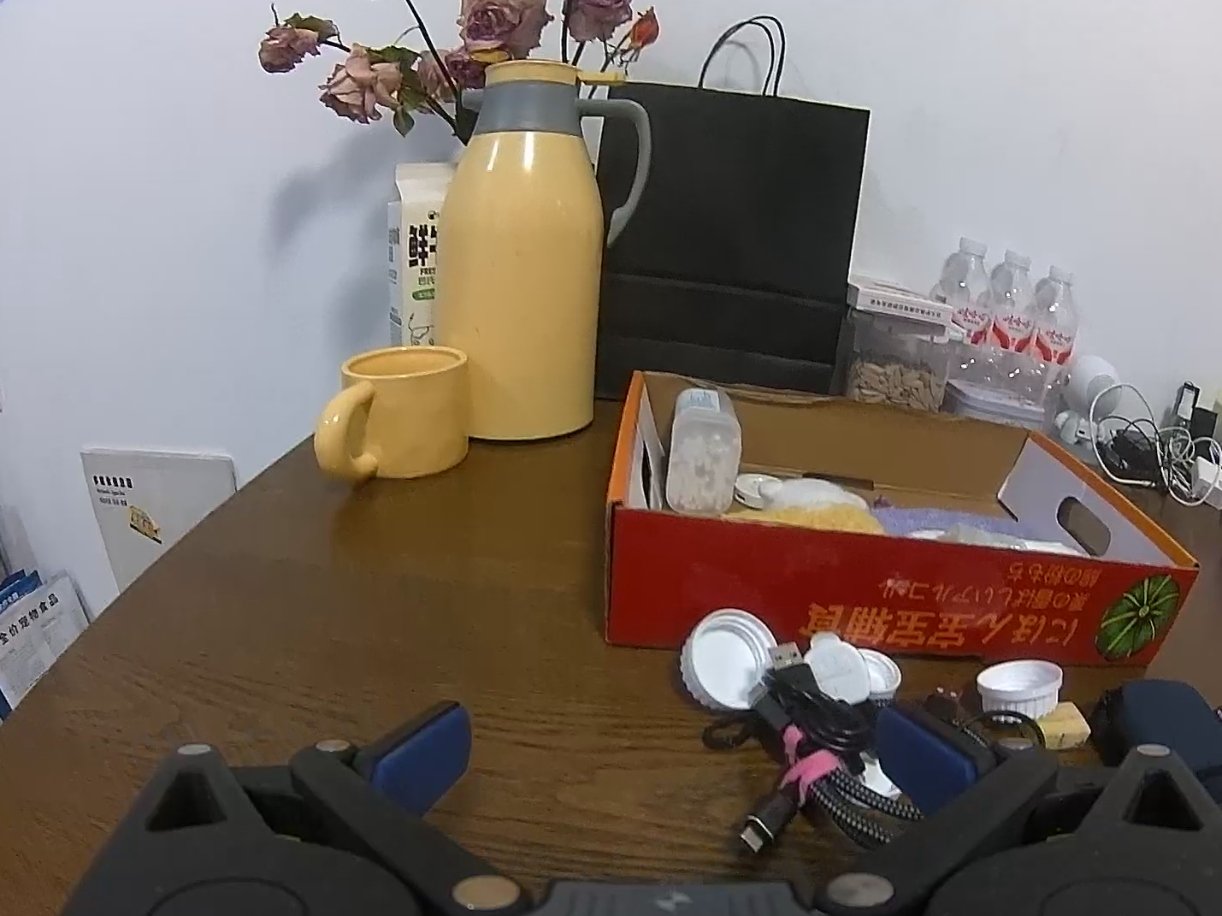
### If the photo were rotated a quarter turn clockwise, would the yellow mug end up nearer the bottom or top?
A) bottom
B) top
B) top

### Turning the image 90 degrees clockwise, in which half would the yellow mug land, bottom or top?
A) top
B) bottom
A) top

